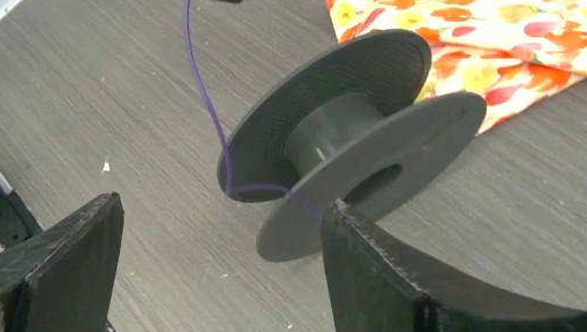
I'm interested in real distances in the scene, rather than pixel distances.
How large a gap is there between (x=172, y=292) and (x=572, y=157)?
1.279ft

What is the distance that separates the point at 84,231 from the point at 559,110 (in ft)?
1.597

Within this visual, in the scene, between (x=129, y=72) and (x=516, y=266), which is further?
(x=129, y=72)

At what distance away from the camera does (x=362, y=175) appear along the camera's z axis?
0.348 metres

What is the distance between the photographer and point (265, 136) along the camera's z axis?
0.365 metres

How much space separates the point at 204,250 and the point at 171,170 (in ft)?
0.329

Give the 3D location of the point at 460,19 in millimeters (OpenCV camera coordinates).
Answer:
(159, -142, 498)

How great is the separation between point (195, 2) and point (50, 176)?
28.0 centimetres

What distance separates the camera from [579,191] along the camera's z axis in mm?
465

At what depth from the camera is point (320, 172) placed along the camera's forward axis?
30.3cm

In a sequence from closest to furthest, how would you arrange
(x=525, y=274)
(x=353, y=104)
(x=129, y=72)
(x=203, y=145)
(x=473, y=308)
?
(x=473, y=308) → (x=353, y=104) → (x=525, y=274) → (x=203, y=145) → (x=129, y=72)

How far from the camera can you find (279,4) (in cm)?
59.3

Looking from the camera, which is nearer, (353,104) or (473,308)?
(473,308)

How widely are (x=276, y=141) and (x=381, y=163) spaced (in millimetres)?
80

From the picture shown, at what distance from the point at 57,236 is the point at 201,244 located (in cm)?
40.2

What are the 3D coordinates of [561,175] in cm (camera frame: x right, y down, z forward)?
(23.4, 0.8, 47.2)

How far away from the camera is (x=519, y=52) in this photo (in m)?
0.472

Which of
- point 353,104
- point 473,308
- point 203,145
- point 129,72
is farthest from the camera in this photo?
point 129,72

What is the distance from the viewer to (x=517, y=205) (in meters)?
0.468

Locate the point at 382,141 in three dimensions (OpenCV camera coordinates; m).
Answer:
(0.053, -0.015, 0.315)

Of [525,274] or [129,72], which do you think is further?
[129,72]

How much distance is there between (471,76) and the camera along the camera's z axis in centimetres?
47.8

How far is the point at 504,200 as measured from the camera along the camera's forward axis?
472 mm
